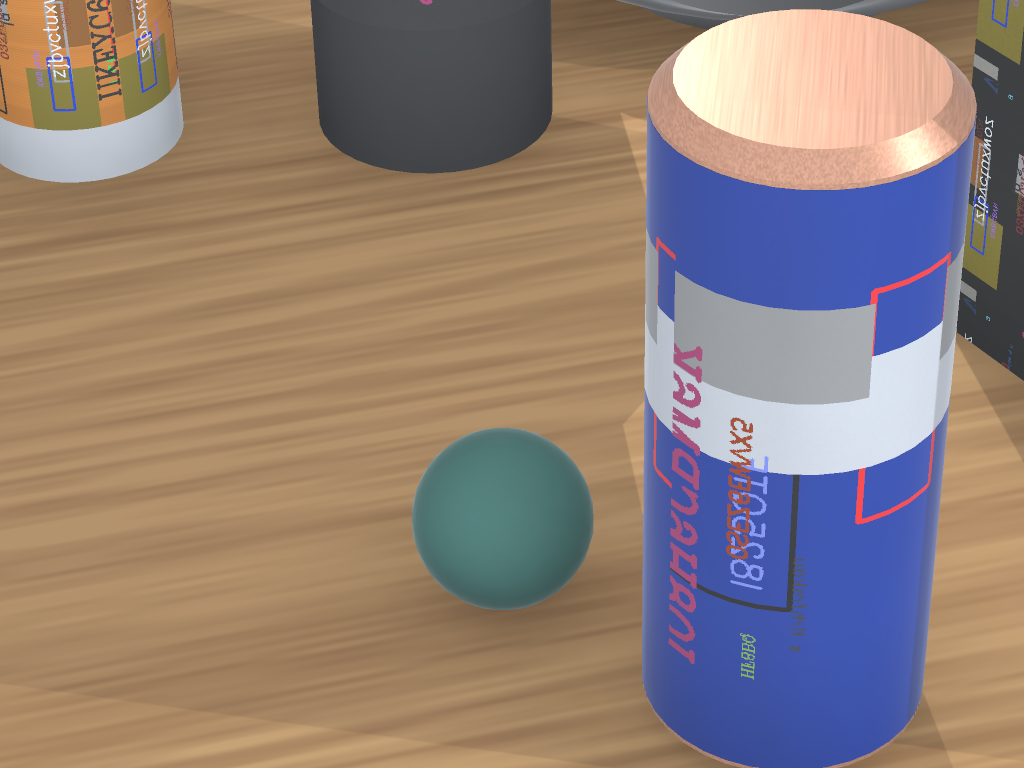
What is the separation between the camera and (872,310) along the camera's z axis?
0.428m

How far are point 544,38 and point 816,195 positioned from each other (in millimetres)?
259

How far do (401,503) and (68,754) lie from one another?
0.094 m

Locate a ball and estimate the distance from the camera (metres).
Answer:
(502, 518), 0.508 metres

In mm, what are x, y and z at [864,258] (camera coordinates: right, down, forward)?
(55, -20, 421)

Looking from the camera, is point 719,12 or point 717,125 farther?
point 719,12

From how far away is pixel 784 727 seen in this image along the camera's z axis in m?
0.480

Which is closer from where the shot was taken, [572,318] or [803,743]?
[803,743]

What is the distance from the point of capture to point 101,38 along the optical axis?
0.643 metres

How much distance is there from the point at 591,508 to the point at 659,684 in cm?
4.4

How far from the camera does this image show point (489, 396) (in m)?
0.589

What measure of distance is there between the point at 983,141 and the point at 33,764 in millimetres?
237

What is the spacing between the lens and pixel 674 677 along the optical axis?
1.599ft

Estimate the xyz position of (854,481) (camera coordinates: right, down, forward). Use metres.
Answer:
(0.057, 0.016, 0.448)

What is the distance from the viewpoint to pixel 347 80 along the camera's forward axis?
2.157 ft

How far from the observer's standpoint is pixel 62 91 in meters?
0.649

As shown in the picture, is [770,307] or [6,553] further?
[6,553]

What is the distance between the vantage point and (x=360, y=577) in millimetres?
540
